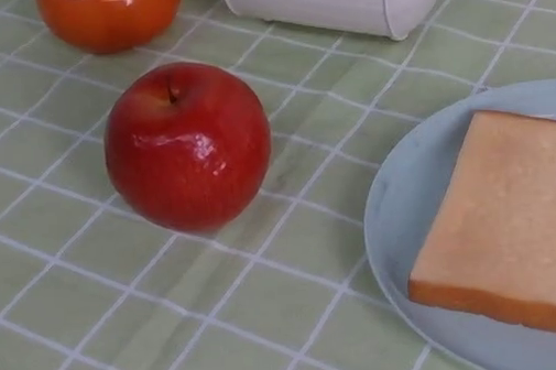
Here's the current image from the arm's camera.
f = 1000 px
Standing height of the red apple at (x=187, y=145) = 7.0 cm
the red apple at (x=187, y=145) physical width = 7.8 cm
